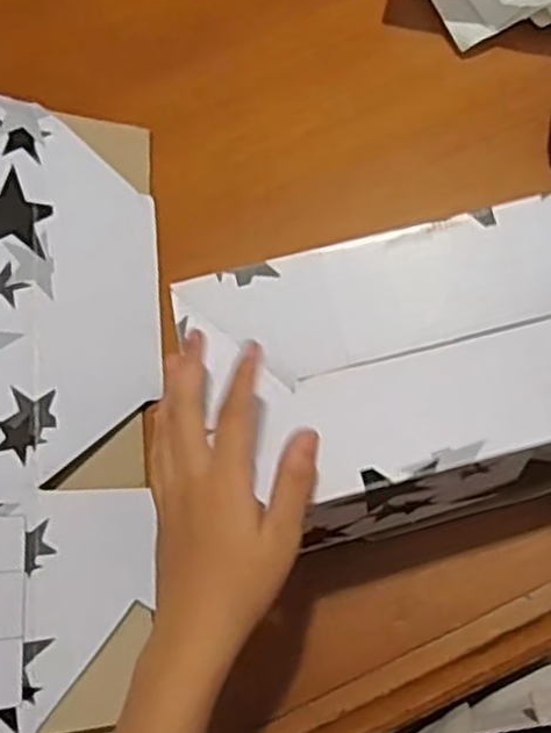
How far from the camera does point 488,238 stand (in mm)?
478

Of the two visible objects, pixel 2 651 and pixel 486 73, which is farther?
pixel 486 73

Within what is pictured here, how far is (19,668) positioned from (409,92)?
1.594ft

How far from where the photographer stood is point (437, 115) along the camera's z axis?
629 mm

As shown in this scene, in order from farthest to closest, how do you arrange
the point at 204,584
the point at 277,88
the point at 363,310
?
the point at 277,88 → the point at 363,310 → the point at 204,584

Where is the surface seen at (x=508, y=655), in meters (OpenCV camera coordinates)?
(0.149, 0.185, 0.505)

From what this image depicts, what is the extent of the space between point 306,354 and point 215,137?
0.802 feet

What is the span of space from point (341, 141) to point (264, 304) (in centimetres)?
22.2

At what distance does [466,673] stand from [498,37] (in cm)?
46.6

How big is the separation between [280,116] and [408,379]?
0.28 meters

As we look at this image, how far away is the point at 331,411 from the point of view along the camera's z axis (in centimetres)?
47.1

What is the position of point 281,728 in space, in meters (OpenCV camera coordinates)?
(0.005, 0.226, 0.509)

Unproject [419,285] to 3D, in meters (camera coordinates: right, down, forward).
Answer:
(0.086, -0.048, 0.480)

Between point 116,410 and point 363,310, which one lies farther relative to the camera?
point 116,410

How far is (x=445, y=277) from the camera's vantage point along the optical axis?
479 millimetres

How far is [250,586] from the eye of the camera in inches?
15.15

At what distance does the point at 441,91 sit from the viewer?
2.057 ft

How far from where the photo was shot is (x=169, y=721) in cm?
37.0

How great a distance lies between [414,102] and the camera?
633mm

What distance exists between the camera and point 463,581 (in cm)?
51.7

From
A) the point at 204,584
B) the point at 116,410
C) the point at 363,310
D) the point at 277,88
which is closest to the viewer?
the point at 204,584

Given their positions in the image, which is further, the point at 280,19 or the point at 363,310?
the point at 280,19

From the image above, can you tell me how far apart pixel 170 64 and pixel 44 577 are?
0.40 metres
